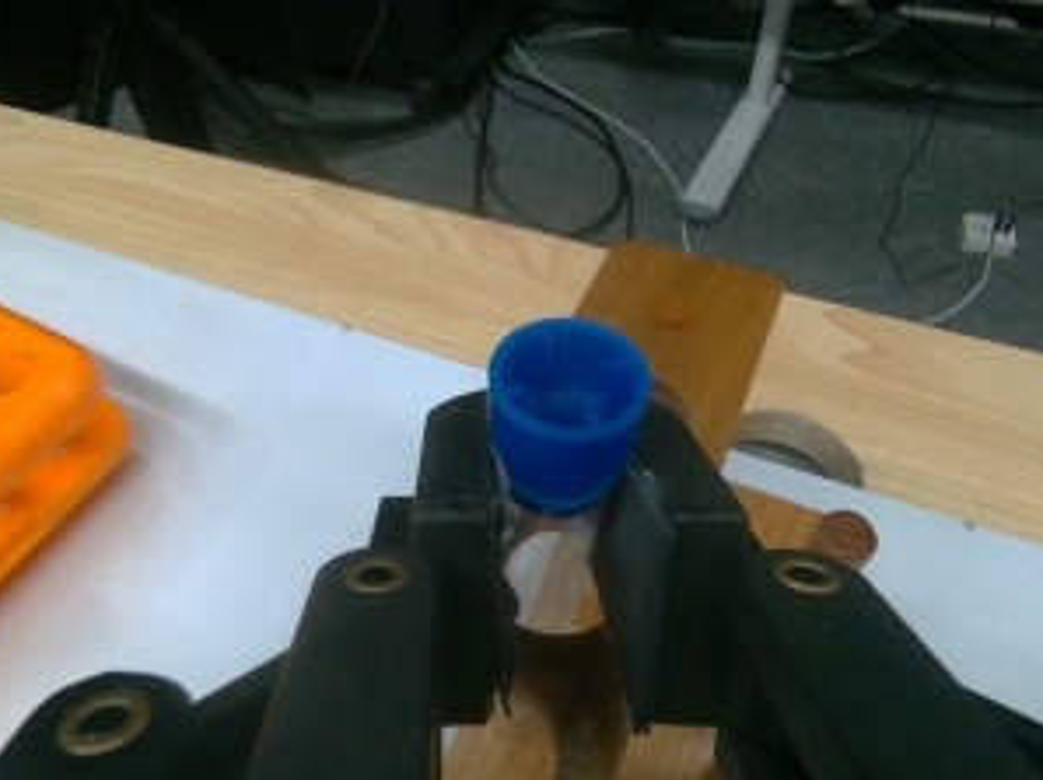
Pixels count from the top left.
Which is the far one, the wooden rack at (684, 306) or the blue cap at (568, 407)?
The wooden rack
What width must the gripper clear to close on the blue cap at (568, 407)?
Approx. 1.4 cm
